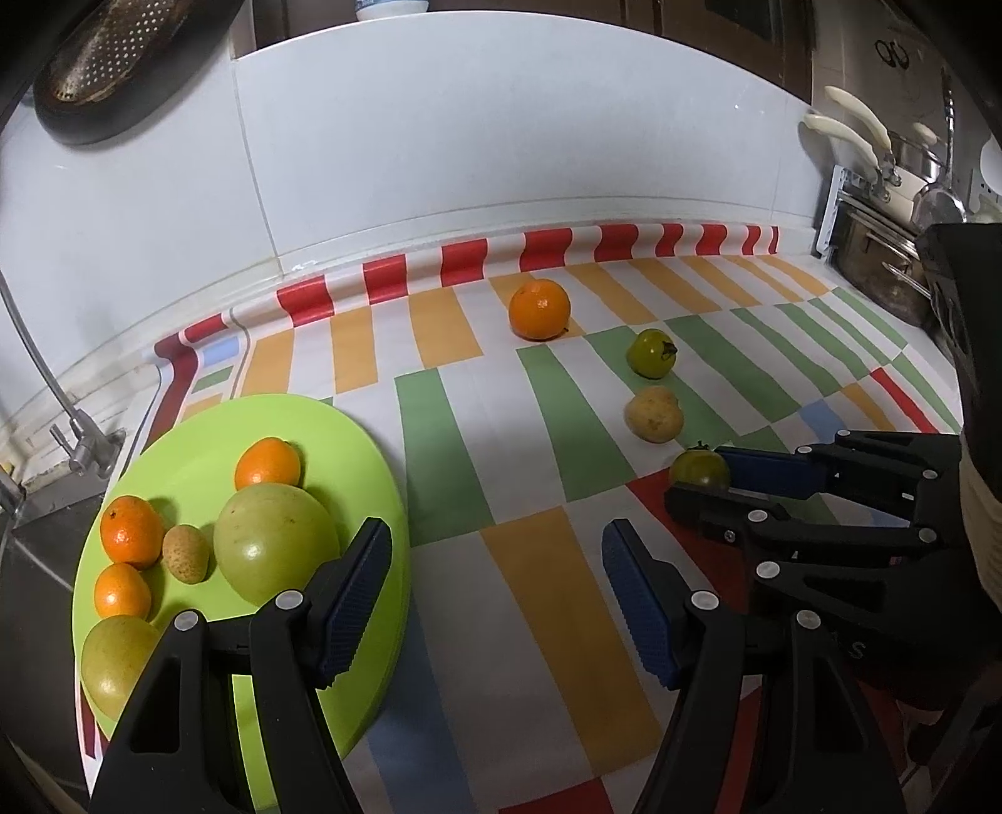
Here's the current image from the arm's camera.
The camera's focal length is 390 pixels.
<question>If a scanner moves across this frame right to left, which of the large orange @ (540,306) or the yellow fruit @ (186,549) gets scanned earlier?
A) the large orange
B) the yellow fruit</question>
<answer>A)</answer>
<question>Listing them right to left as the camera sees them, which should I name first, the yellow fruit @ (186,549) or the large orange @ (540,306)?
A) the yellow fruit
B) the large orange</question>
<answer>B)</answer>
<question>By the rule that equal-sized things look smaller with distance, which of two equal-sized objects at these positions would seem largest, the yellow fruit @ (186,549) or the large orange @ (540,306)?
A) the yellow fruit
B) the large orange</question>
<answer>A)</answer>
